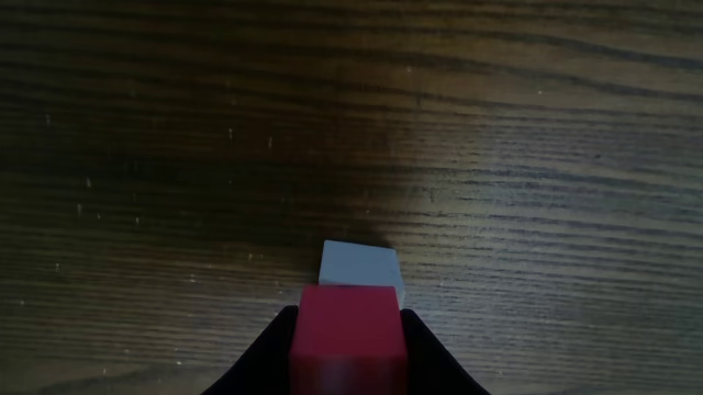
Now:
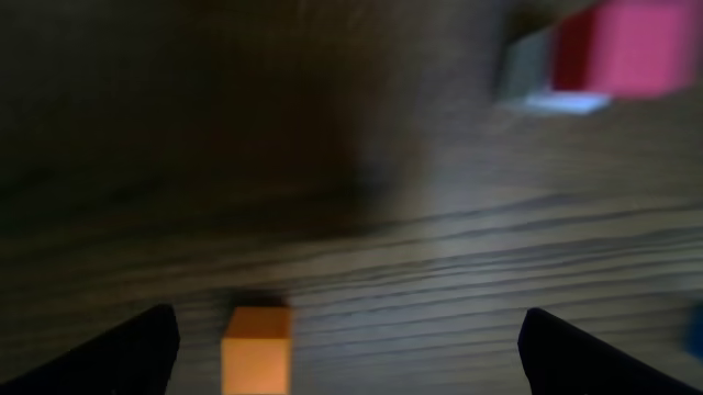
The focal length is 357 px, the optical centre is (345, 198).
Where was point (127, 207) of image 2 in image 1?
out of view
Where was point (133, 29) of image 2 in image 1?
out of view
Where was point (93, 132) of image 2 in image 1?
out of view
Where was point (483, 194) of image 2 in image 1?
hidden
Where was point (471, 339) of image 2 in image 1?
out of view
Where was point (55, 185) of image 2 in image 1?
out of view
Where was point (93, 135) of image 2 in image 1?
out of view
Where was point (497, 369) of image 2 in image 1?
out of view
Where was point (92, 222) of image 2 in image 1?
out of view
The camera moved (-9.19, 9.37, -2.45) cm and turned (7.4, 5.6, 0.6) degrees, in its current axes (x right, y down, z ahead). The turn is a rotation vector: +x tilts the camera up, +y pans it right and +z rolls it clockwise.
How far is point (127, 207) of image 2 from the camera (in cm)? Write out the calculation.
In image 1: out of view, so can't triangulate
Depth by eye ≈ 14.7 cm
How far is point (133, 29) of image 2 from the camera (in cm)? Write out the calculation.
In image 1: out of view, so can't triangulate
Depth by eye ≈ 13.5 cm
